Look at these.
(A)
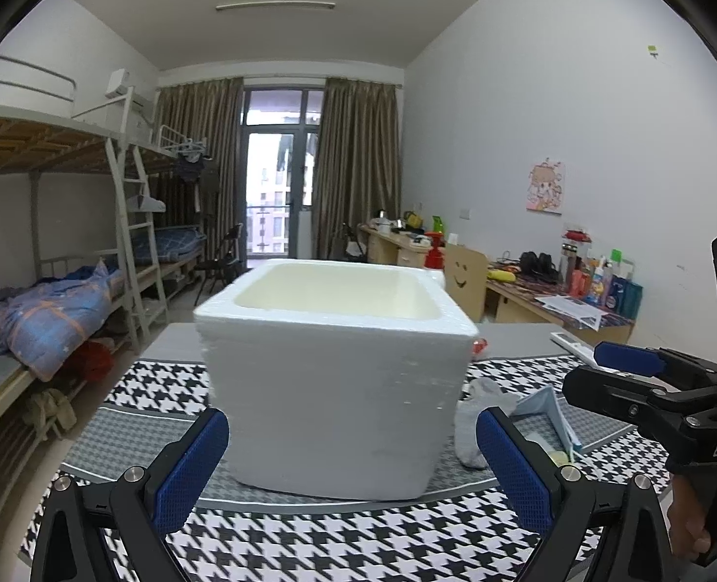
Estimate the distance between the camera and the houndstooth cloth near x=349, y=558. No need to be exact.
154 mm
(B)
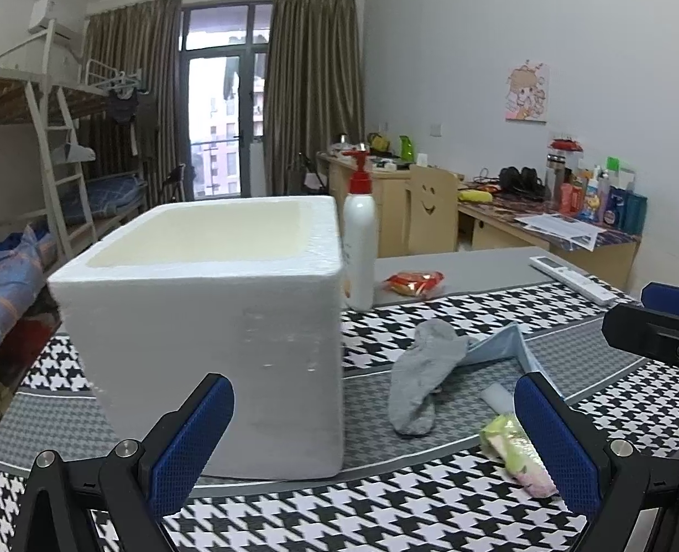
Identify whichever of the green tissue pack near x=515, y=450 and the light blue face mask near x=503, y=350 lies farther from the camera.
the light blue face mask
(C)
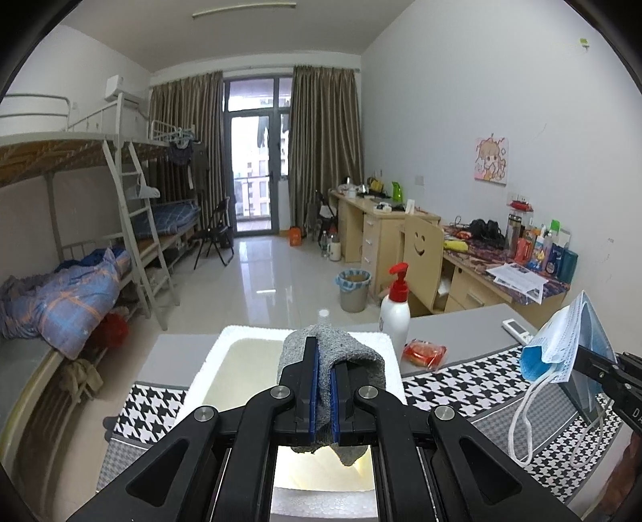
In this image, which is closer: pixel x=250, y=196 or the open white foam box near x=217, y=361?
the open white foam box near x=217, y=361
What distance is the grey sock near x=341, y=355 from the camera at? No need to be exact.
97 mm
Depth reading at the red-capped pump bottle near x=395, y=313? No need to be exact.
336 mm
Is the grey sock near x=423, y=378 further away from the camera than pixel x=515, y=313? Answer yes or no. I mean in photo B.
no
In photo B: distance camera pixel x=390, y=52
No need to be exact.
2784 mm
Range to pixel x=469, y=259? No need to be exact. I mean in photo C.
945 mm
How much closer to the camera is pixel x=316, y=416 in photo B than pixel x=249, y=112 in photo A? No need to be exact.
3250 mm
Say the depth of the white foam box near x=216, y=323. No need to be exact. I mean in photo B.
159 mm
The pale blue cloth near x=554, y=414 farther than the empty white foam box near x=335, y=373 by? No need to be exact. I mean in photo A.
131 mm
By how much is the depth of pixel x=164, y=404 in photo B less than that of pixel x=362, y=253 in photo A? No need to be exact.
3164 mm
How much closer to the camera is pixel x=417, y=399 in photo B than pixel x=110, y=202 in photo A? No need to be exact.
2135 mm
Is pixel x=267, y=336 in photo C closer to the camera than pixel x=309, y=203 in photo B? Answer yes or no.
yes
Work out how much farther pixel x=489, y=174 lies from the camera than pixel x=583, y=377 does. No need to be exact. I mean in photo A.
1893 mm
